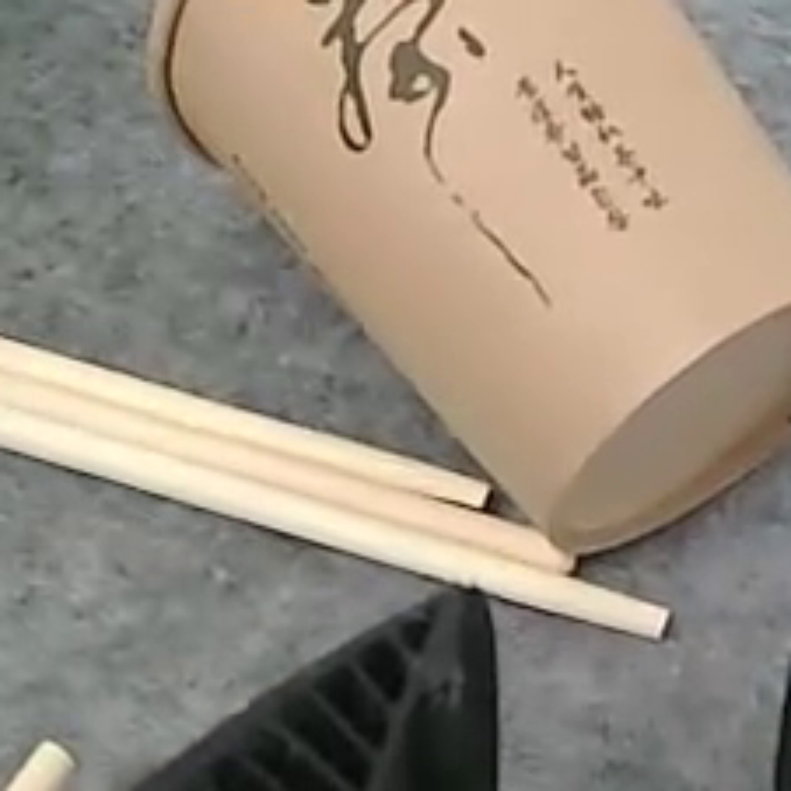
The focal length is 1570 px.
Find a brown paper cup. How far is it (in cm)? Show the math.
Position in the image: (418, 33)
Opposite edges: (327, 281), (694, 36)
Span in pixels = √((694 − 327)² + (281 − 36)²) = 441 px
Physical span ≈ 5.8 cm
Depth = focal length × physical span ÷ span in pixels = 1570 × 5.8 ÷ 441 = 20.6 cm
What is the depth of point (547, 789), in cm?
19.7
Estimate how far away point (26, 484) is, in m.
0.216
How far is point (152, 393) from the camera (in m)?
0.222
